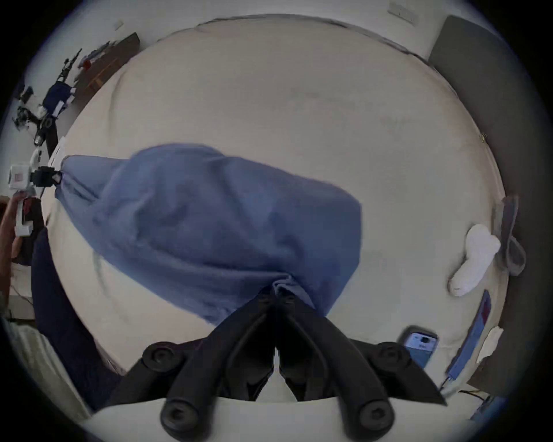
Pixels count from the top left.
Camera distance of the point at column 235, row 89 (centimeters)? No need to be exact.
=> ~18 cm
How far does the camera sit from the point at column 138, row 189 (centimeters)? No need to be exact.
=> ~14 cm
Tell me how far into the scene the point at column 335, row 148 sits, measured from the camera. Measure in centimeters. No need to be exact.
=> ~16 cm
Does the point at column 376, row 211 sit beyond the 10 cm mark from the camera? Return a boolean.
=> True
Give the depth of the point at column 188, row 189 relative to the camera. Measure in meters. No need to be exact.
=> ~0.14 m
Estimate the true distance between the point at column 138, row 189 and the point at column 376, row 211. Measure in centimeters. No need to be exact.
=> ~26 cm
